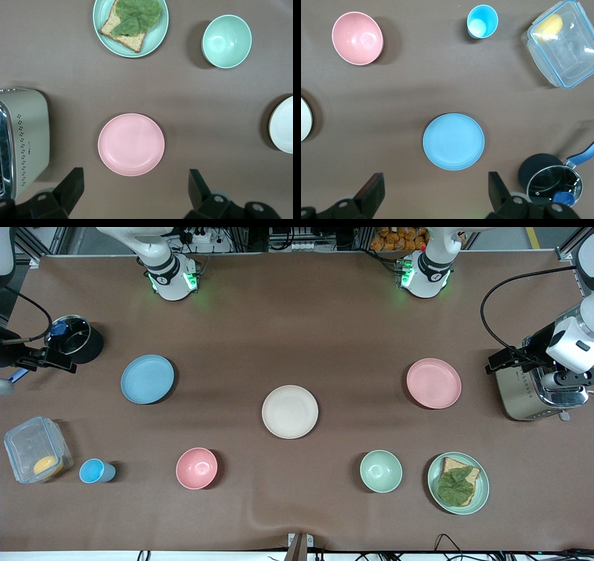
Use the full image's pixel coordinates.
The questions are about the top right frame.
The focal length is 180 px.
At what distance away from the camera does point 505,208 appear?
0.318 feet

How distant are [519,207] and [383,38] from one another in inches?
21.55

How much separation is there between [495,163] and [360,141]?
0.465 m

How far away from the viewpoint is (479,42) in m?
0.520

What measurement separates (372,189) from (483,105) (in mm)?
475

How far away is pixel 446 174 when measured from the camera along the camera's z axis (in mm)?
622

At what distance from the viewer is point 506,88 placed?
55.1cm

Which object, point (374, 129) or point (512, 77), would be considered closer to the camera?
point (512, 77)

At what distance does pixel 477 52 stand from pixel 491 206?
0.548 m

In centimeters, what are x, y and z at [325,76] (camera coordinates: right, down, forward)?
(-38.2, -10.4, 54.5)

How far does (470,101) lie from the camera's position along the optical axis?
562mm

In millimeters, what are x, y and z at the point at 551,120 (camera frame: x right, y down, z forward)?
(337, 33, 574)

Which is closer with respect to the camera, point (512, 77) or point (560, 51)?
point (560, 51)

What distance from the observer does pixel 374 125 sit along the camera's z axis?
58.1 centimetres

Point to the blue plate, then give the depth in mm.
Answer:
[453, 142], 588 mm

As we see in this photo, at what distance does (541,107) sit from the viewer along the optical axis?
56.4cm

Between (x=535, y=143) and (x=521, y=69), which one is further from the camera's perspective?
(x=535, y=143)

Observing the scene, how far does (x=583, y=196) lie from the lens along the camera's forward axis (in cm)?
63.6
